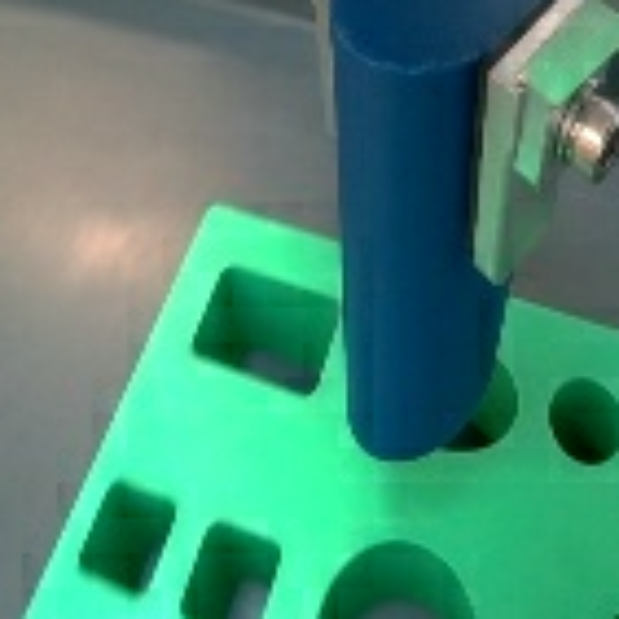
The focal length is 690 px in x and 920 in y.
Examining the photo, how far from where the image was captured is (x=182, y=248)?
0.36 metres

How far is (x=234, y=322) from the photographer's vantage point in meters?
0.31

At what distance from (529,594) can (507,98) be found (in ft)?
0.50

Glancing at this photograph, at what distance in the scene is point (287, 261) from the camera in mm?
284

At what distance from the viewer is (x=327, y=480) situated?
9.48 inches

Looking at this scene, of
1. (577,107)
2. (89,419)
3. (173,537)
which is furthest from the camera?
(89,419)

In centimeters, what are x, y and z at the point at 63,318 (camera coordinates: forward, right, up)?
(34.7, -11.7, -0.3)

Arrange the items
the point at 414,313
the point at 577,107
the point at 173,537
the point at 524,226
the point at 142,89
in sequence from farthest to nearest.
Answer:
1. the point at 142,89
2. the point at 173,537
3. the point at 414,313
4. the point at 524,226
5. the point at 577,107

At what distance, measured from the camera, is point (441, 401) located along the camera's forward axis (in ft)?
0.54

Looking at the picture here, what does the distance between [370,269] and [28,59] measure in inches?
14.20

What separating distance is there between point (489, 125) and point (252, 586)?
203 millimetres

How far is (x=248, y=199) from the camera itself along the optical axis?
1.202 ft

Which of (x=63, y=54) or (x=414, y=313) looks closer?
(x=414, y=313)

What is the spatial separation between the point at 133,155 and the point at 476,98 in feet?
1.01

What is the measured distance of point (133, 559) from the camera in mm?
271

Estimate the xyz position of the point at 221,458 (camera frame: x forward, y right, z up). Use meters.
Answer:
(0.250, -0.030, -0.040)

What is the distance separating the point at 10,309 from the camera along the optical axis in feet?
1.16

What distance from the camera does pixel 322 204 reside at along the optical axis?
36.0 centimetres

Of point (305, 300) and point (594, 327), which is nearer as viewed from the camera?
point (594, 327)

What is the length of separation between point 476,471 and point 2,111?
321 millimetres

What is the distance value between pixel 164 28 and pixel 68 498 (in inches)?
9.05

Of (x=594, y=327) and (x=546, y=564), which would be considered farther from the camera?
(x=594, y=327)

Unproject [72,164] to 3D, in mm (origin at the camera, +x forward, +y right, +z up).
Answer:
(392, -128, 60)
